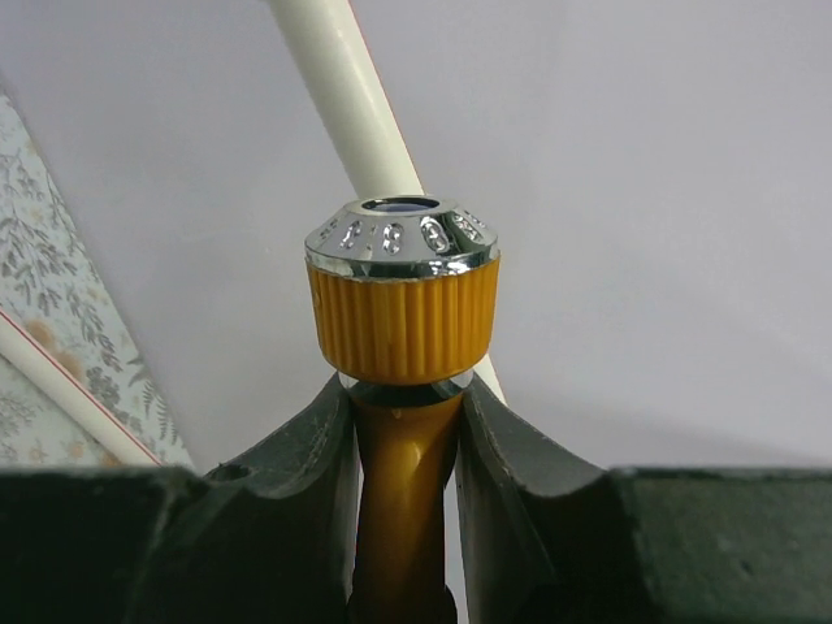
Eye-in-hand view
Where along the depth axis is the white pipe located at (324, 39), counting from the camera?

172 millimetres

